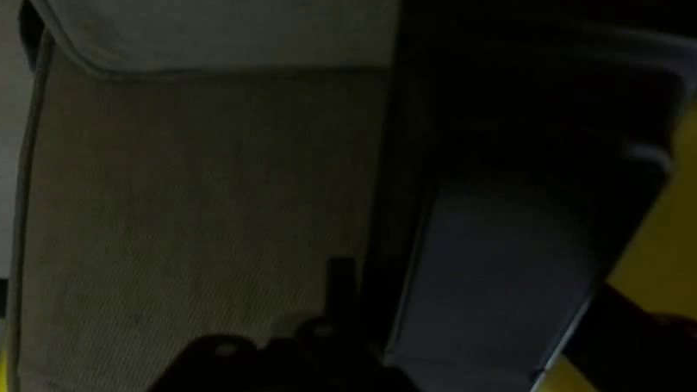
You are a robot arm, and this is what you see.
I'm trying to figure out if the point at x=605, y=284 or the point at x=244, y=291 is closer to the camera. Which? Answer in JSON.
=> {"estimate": "point at x=605, y=284"}
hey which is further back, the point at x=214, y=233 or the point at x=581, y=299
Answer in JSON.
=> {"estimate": "point at x=214, y=233"}
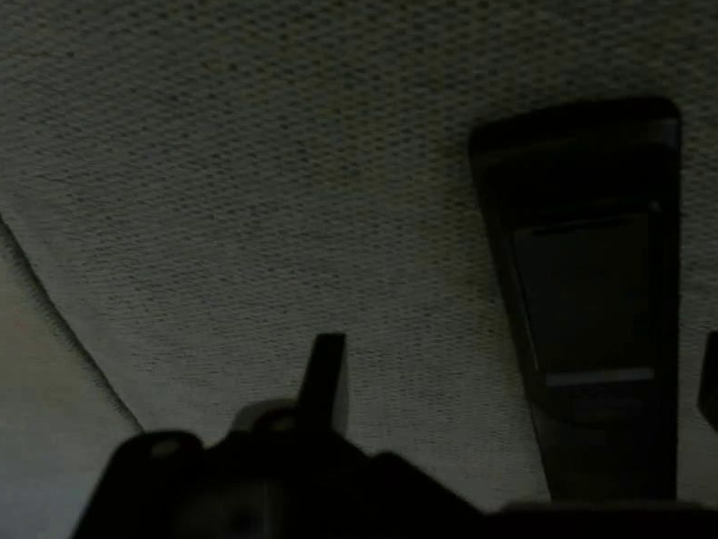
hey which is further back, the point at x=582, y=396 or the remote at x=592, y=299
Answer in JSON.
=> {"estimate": "point at x=582, y=396"}
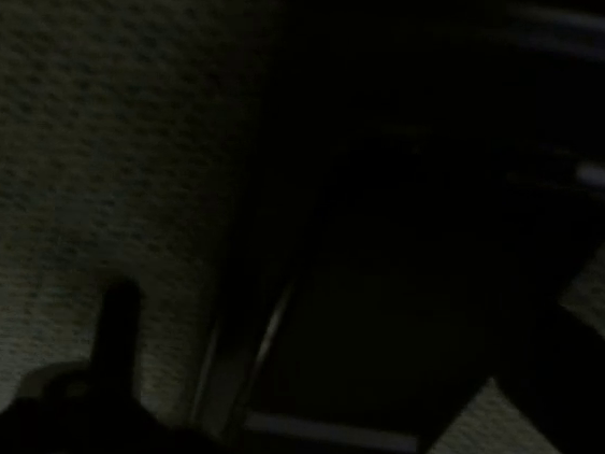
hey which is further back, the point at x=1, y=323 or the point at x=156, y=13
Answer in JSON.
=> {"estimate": "point at x=1, y=323"}
